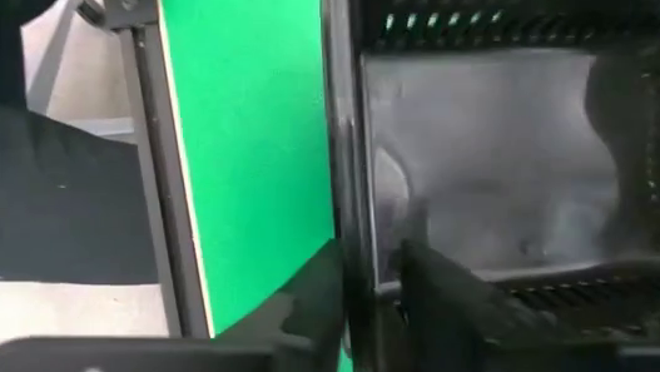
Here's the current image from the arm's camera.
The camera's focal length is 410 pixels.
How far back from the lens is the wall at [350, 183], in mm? 87
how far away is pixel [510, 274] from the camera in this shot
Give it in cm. 17.4
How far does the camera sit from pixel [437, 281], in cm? 7.7
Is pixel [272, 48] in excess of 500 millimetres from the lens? No
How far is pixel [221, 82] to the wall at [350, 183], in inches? 5.4
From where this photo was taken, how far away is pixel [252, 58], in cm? 19.9
